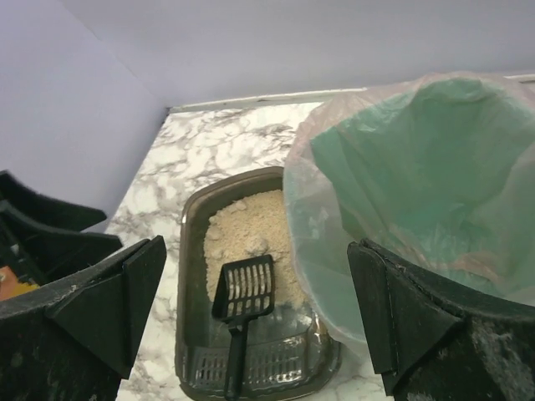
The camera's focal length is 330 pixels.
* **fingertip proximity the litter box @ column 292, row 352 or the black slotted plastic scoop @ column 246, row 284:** litter box
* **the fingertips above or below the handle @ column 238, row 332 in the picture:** above
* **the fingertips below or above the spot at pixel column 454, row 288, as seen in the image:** above
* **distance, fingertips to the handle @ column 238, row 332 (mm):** 355
